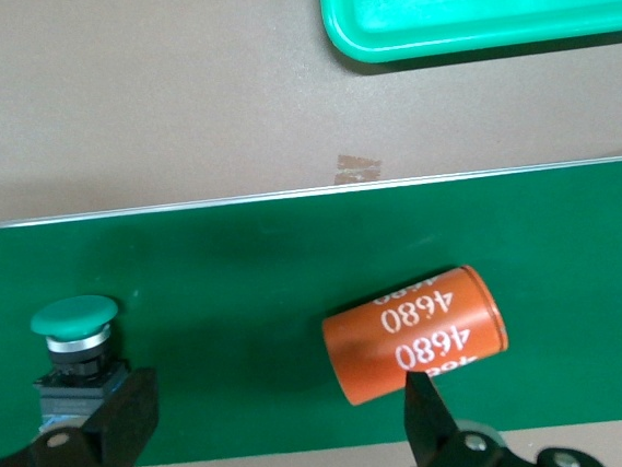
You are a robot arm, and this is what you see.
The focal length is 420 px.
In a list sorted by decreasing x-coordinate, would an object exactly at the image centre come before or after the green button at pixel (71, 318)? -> before
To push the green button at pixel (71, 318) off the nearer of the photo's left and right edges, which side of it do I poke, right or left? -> right
